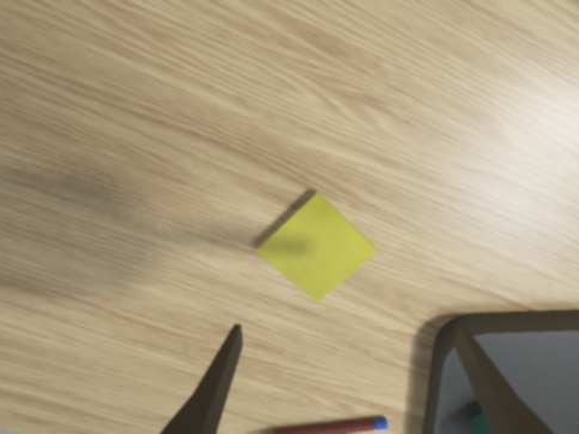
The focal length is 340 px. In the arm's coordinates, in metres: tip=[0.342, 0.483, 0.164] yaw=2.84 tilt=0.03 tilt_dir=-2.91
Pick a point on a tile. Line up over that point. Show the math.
Tile: pixel (316, 247)
Where the gripper would land: (339, 251)
Error right in the image ≈ -0.014 m
Error up in the image ≈ 0.003 m
Image right, in the arm's axes = (cos(yaw), sin(yaw)) = (cos(2.84), sin(2.84)) = (-0.955, 0.297)
Image up, in the arm's axes = (-sin(yaw), cos(yaw)) = (-0.297, -0.955)
Move = error right × image right + error up × image up = -0.014 × (-0.955, 0.297) + 0.003 × (-0.297, -0.955) = (0.012, -0.007) m
New position = tip + move = (0.342, 0.483) + (0.012, -0.007) = (0.354, 0.476) m
Distance to move = √(0.012² + (-0.007)²) = 0.014 m
Lined up before moving (within 0.02 m)? 0.014 < 0.02, so yes
